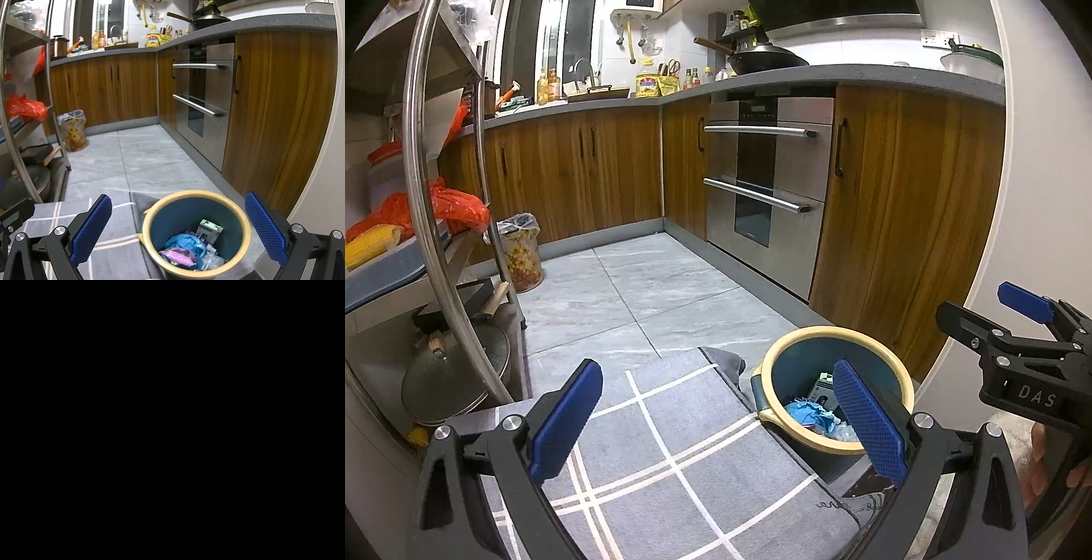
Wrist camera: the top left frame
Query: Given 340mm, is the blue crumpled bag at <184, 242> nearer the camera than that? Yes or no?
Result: no
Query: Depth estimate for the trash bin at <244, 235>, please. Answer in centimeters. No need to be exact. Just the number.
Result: 31
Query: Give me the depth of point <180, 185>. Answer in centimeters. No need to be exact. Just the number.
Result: 88
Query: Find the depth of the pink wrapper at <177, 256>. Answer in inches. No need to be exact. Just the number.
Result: 15
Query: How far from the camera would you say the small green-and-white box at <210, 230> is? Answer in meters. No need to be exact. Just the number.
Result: 0.45
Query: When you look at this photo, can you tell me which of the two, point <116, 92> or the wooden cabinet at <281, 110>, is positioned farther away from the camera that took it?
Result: point <116, 92>
